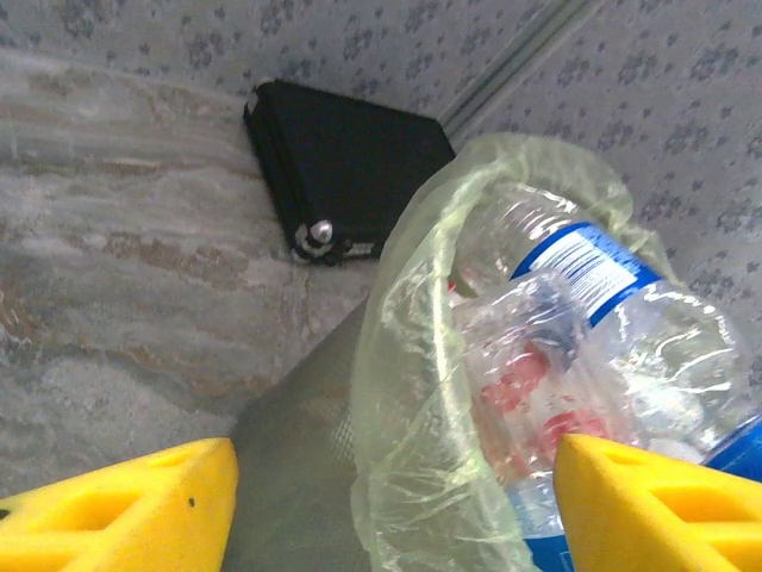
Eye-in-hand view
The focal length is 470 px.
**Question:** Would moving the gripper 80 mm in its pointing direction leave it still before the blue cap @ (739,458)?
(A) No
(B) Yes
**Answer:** A

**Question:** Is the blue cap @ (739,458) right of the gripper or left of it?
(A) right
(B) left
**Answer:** A

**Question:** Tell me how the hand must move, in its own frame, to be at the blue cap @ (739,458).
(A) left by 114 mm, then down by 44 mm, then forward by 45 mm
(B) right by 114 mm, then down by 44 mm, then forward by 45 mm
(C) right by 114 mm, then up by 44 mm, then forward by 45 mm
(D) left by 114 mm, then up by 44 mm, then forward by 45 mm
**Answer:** B

